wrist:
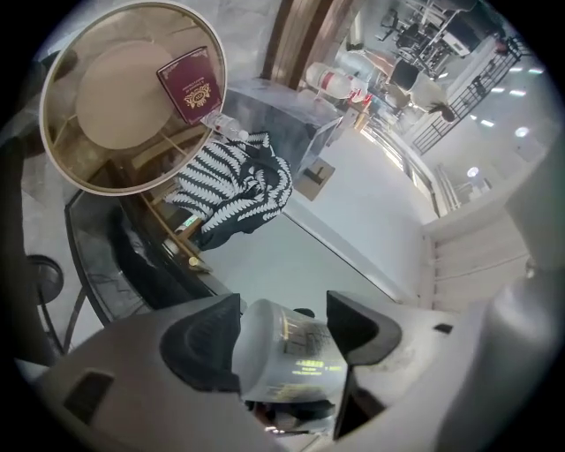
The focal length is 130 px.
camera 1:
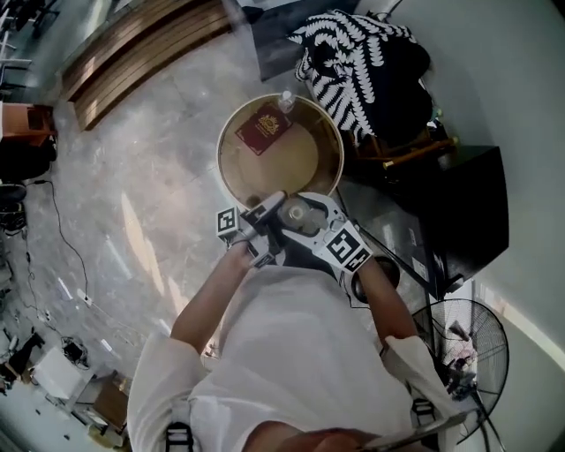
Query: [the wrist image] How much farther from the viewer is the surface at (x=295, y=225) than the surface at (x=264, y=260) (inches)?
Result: 7.8 inches
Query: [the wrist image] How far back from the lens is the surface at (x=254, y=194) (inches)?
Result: 23.9 inches
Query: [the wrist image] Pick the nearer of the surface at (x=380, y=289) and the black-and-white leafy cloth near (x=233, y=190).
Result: The black-and-white leafy cloth near (x=233, y=190)
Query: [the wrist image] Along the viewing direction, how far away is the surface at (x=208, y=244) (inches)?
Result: 20.8 inches
